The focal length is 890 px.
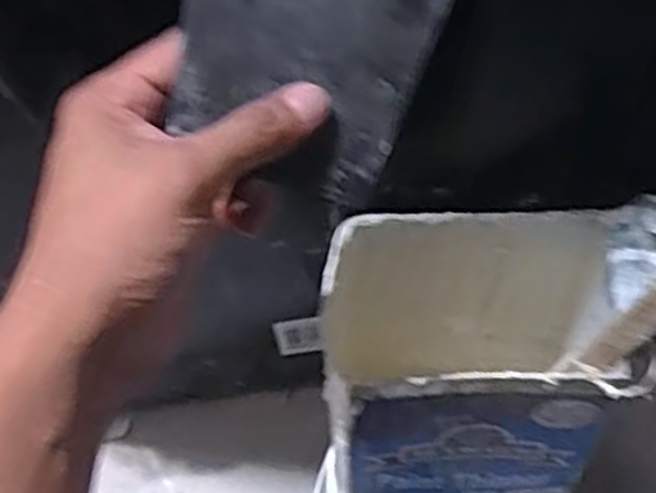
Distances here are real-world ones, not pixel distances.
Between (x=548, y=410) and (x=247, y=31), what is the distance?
26.3cm

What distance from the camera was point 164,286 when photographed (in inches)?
11.75

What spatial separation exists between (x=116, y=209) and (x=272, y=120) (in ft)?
0.205

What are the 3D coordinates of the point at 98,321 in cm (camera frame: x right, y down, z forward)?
(-7.4, 2.4, 29.1)

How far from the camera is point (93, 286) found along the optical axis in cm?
29.1

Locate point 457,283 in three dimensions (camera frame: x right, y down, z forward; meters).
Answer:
(0.081, 0.023, 0.551)

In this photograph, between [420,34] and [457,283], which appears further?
[457,283]

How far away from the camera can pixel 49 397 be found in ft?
0.950

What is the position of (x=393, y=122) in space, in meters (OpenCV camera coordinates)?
(0.025, -0.048, 0.342)

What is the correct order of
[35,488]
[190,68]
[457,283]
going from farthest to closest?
1. [457,283]
2. [190,68]
3. [35,488]

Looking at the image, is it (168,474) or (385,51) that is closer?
(385,51)

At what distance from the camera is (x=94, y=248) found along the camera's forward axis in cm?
29.4

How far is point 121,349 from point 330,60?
132mm

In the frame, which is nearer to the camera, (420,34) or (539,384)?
(420,34)

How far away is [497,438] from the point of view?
1.619 ft

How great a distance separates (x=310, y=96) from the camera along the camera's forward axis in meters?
0.327

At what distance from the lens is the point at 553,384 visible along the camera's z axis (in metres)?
0.436

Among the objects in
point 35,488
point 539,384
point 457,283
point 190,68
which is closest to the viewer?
point 35,488

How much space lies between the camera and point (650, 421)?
878 mm

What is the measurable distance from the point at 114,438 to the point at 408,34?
65.1 cm

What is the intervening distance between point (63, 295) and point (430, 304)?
31.8cm

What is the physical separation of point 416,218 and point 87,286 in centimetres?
23.7

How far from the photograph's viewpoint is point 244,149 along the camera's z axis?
30.4cm
